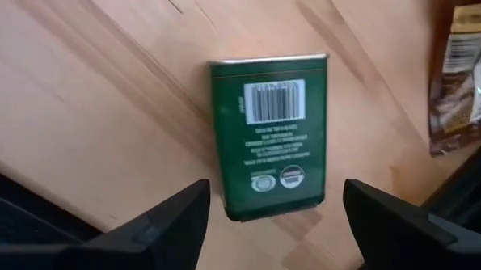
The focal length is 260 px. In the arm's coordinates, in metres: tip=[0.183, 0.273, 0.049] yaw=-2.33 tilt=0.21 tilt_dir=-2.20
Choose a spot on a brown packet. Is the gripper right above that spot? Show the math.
Brown packet: pixel (475, 73)
Spot straight below the gripper: (269, 166)
Gap right in the image ≈ 0.145 m
Gap up in the image ≈ 0.043 m
Image right, in the arm's axes = (cos(yaw), sin(yaw)) = (cos(-2.33), sin(-2.33)) = (-0.688, -0.725)
Image up, in the arm's axes = (-sin(yaw), cos(yaw)) = (0.725, -0.688)
Move = gap right × image right + gap up × image up = 0.145 × (-0.688, -0.725) + 0.043 × (0.725, -0.688) = (-0.069, -0.135) m
New position = tip + move = (0.183, 0.273) + (-0.069, -0.135) = (0.114, 0.138) m
Length of the move = √((-0.069)² + (-0.135)²) = 0.152 m
Lined up (within 0.02 m)? 0.152 ≥ 0.02, so no
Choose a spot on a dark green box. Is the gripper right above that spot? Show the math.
Dark green box: pixel (270, 133)
Spot straight below the gripper: (269, 166)
Gap right in the image ≈ 0.000 m
Gap up in the image ≈ 0.017 m
Image right, in the arm's axes = (cos(yaw), sin(yaw)) = (cos(-2.33), sin(-2.33)) = (-0.688, -0.725)
Image up, in the arm's axes = (-sin(yaw), cos(yaw)) = (0.725, -0.688)
Move = gap right × image right + gap up × image up = 0.000 × (-0.688, -0.725) + 0.017 × (0.725, -0.688) = (0.012, -0.012) m
New position = tip + move = (0.183, 0.273) + (0.012, -0.012) = (0.195, 0.261) m
Length of the move = √(0.012² + (-0.012)²) = 0.017 m
Lined up (within 0.02 m)? 0.017 < 0.02, so yes
